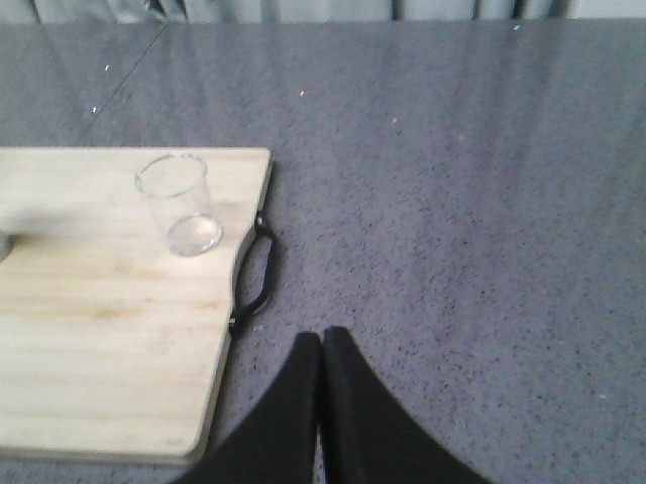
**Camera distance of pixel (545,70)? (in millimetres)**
Roughly 586 mm.

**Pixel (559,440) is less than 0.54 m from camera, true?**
Yes

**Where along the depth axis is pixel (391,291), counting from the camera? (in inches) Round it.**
14 in from the camera.

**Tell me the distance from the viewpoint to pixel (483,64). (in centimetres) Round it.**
60 cm, roughly.

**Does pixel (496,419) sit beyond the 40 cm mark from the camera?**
No

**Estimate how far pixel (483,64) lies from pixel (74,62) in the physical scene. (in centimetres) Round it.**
Best guess: 52 cm.

